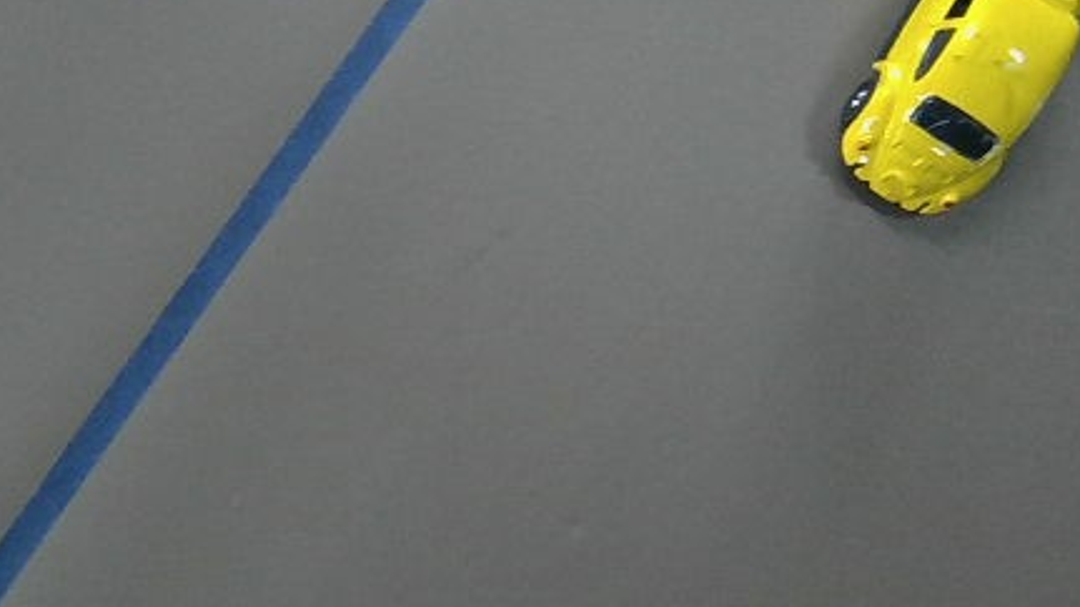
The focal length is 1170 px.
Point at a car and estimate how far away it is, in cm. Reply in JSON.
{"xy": [976, 53], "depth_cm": 34.1}
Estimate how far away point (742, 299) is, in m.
0.352
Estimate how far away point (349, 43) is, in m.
0.346
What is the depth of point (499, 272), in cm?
34.5
